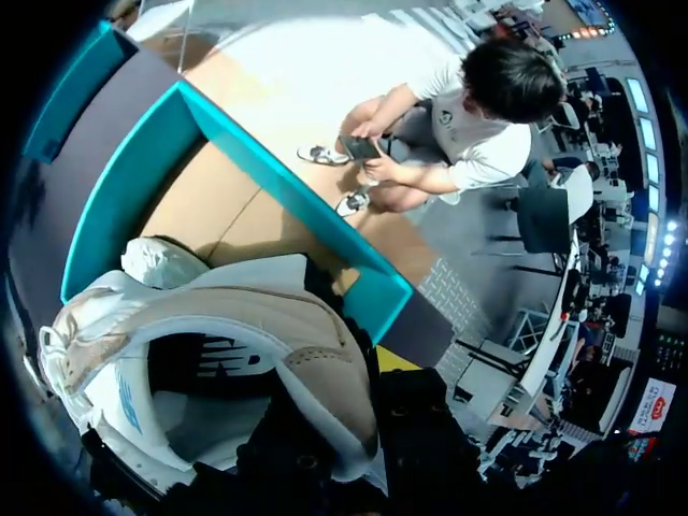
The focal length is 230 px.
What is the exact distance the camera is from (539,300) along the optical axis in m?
2.423

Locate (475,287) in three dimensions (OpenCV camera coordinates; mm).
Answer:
(975, 193, 1715)

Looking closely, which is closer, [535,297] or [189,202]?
[189,202]

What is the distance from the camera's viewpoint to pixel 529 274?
2.165m

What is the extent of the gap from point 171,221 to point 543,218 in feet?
5.216

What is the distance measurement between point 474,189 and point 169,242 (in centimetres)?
189.5

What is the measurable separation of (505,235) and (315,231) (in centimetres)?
212.0

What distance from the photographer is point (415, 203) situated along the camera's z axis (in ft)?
2.470

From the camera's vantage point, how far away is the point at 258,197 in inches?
11.72

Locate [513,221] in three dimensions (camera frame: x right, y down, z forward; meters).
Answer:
(1.553, -0.429, 1.874)

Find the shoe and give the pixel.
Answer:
(216,323)

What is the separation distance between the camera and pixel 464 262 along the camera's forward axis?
5.308 ft

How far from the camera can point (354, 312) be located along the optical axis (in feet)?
1.038

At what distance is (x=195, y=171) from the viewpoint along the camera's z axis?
0.820ft

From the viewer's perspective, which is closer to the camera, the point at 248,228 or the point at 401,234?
the point at 248,228

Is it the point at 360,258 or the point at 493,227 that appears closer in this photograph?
the point at 360,258

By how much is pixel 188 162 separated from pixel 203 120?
10.2 centimetres

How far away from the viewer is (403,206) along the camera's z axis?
2.506 ft
